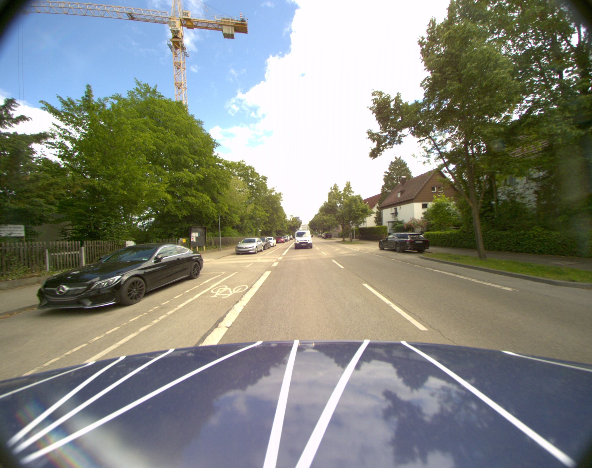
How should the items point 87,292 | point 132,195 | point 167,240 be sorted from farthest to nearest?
point 167,240
point 132,195
point 87,292

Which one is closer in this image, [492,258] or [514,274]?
[514,274]

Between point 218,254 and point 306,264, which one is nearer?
point 306,264

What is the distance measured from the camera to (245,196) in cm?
3577

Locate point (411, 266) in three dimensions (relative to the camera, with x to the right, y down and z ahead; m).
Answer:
(5.23, 1.39, 9.48)

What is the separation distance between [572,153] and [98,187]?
66.8 feet

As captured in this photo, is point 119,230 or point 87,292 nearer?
point 87,292

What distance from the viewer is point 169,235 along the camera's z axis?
1627 centimetres

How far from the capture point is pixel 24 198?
22.5ft

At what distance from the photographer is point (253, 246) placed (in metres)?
18.1

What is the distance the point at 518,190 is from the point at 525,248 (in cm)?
510

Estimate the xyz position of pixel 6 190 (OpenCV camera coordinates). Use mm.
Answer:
(-8696, -1363, 6217)

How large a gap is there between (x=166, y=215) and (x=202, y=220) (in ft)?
9.40

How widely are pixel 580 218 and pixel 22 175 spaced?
21074mm

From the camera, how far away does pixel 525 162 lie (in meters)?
9.75

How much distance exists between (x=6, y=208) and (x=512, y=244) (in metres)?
21.1

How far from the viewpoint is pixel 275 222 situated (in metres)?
53.8

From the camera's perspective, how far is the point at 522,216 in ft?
37.3

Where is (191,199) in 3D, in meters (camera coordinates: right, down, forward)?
(-7.67, -2.68, 15.07)

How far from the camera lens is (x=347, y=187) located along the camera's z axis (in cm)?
3679

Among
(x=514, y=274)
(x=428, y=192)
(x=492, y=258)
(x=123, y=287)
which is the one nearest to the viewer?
(x=123, y=287)

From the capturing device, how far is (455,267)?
8.92 m

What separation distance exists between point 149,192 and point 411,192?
35.3 m
